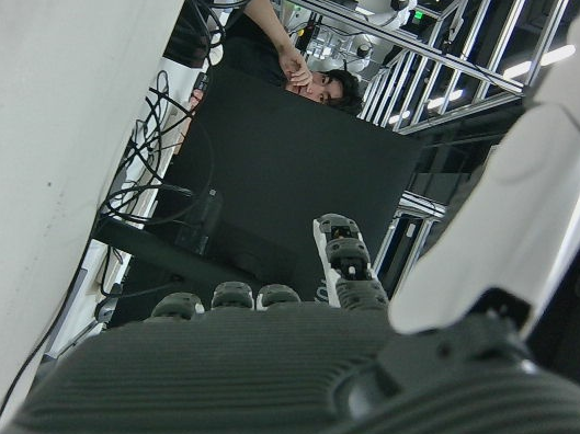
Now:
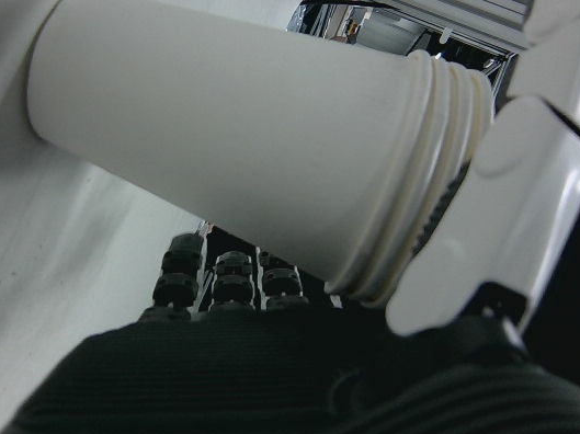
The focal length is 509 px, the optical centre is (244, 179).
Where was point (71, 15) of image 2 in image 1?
out of view
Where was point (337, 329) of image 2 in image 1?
on the gripper
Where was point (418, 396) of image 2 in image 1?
on the gripper
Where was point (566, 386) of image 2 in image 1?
on the gripper
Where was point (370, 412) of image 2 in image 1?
on the gripper
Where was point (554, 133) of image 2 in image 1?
moved
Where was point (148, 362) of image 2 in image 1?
on the gripper
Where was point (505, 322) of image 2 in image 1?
on the gripper
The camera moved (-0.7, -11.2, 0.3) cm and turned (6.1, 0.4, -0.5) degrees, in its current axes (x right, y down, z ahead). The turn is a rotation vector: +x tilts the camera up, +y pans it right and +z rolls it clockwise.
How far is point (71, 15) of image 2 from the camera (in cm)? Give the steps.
Same point in image 1: out of view, so can't triangulate
Estimated depth ≈ 14.1 cm
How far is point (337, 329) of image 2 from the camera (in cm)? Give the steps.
Same point in image 1: it moves with the camera, so can't triangulate
Estimated depth ≈ 9.0 cm
